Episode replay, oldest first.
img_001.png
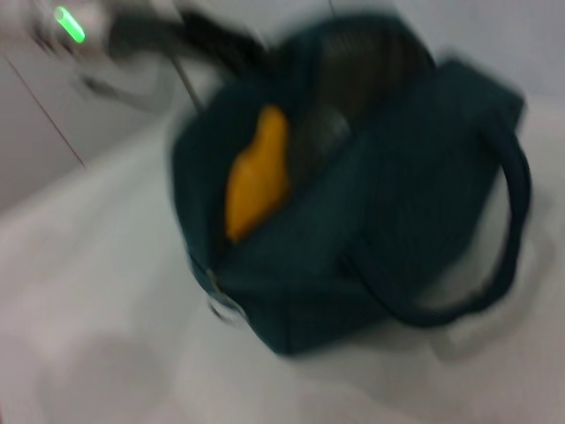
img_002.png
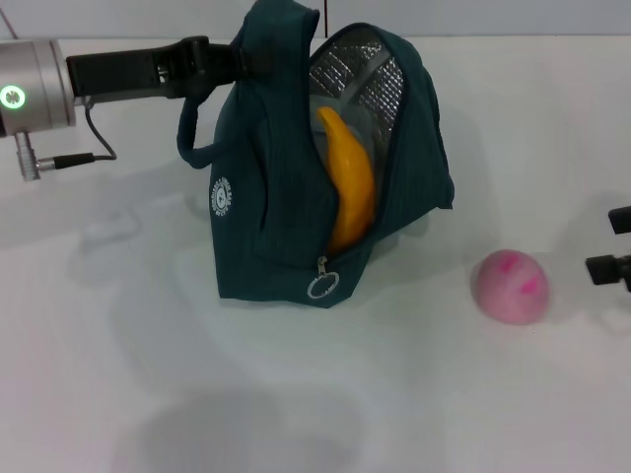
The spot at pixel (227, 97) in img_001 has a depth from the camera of 16 in.
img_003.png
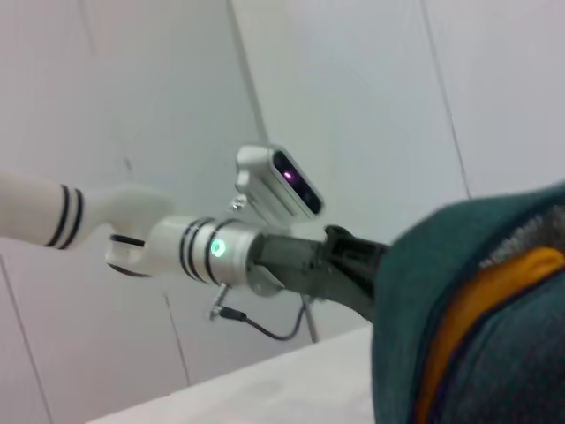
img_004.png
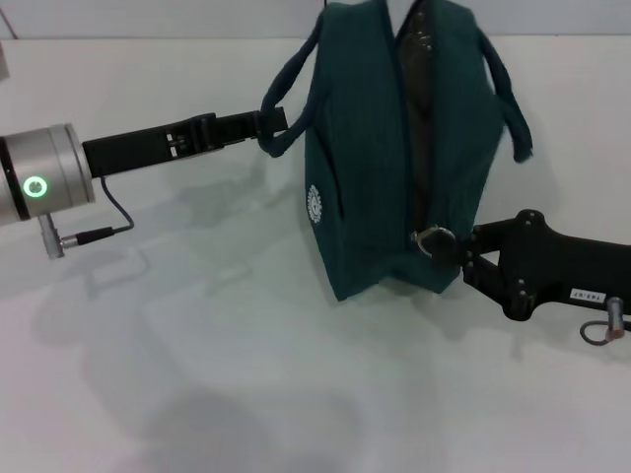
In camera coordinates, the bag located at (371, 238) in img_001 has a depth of 12 in.
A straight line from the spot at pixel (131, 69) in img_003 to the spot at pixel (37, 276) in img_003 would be 23 in long.
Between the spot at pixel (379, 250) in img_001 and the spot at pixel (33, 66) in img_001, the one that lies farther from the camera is the spot at pixel (33, 66) in img_001.
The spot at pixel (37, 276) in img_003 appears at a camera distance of 53 in.
